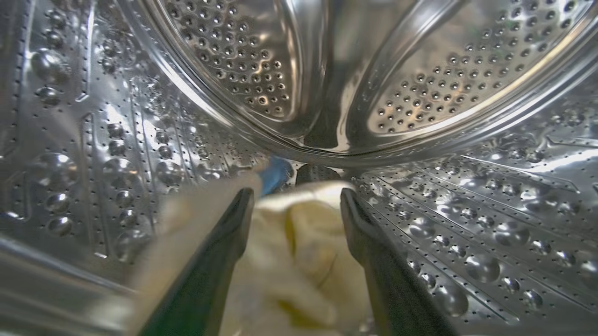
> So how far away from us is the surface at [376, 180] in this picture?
276 millimeters
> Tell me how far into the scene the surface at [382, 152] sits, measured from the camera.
286 millimeters
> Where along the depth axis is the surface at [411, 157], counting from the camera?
271 millimeters
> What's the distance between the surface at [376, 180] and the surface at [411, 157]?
49 millimeters
